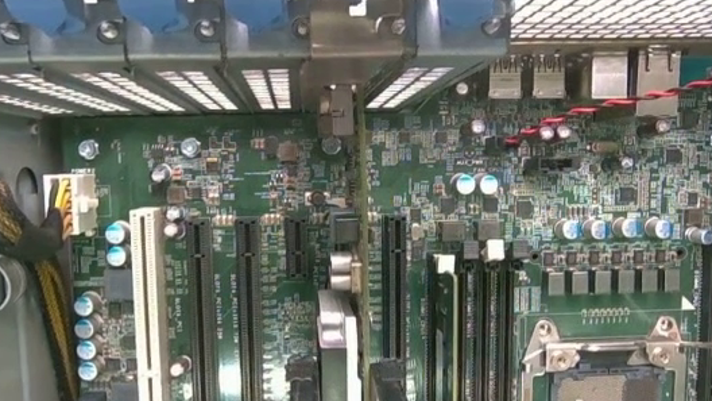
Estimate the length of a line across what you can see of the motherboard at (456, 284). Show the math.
Actual size ≈ 27.5 cm
Edges: (73, 278), (703, 288)
Size in the image = √((703 - 73)² + (288 - 278)²) = 630 px
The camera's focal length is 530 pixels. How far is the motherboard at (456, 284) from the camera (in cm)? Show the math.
Distance from the camera = focal length × actual size / size in the image = 530 × 27.5 / 630 = 23.1 cm
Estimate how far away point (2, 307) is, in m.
0.175
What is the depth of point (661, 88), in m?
0.198
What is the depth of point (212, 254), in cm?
22.3
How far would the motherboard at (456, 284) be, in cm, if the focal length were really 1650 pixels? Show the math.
Distance from the camera = focal length × actual size / size in the image = 1650 × 27.5 / 630 = 72.0 cm
